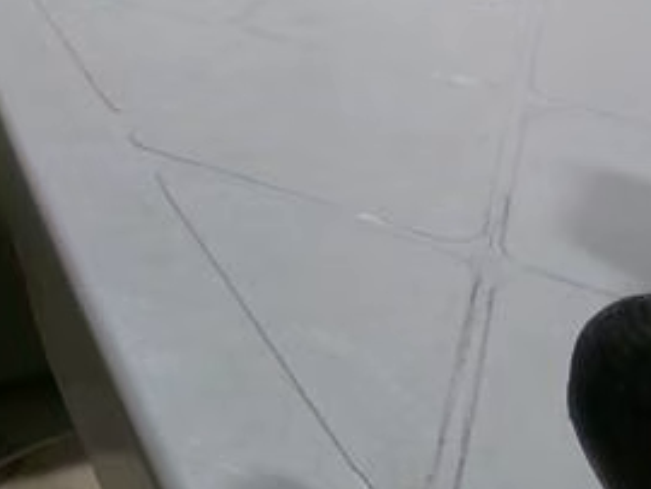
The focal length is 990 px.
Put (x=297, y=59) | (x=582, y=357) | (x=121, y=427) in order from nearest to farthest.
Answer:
(x=582, y=357), (x=121, y=427), (x=297, y=59)

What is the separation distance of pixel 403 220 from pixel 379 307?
42 mm

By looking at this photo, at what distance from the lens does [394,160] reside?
0.296 meters

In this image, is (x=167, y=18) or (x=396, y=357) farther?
(x=167, y=18)

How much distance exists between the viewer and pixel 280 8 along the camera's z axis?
413 millimetres

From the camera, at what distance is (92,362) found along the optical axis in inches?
8.42

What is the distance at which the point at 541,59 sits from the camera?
385 millimetres

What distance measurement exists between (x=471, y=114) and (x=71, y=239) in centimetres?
15.0

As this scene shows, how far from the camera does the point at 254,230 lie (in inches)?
9.96

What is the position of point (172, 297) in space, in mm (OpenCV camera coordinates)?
(-35, 12, 222)

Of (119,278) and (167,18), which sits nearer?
(119,278)

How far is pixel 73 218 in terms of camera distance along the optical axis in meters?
0.247

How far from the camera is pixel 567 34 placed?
0.415m

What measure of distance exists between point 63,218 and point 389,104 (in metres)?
0.130

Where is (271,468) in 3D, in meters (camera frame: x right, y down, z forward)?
(-0.010, 0.041, 0.179)

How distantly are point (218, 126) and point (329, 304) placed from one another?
0.327 ft

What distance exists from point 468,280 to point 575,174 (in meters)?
0.075

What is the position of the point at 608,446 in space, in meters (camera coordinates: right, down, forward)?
(0.027, 0.020, 0.100)

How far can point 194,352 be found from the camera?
0.674 ft

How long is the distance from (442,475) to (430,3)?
0.294 meters

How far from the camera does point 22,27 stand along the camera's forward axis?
369mm

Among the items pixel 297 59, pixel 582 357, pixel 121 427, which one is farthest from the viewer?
pixel 297 59

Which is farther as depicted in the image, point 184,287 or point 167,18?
point 167,18
